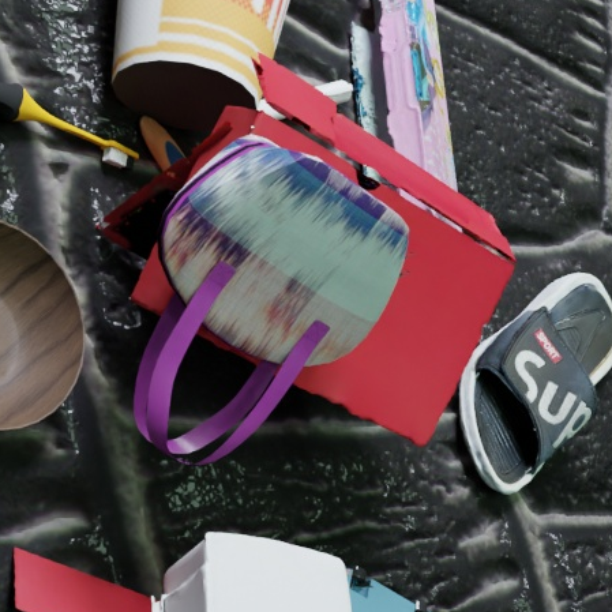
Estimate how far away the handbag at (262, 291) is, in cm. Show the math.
Endpoints: (337, 170), (154, 445)
Real size ≈ 17.4 cm
Apparent size = √((337 - 154)² + (445 - 170)²) = 330 px
Focal length ≈ 1250 px
Depth = focal length × real size / apparent size = 1250 × 17.4 / 330 = 65.9 cm
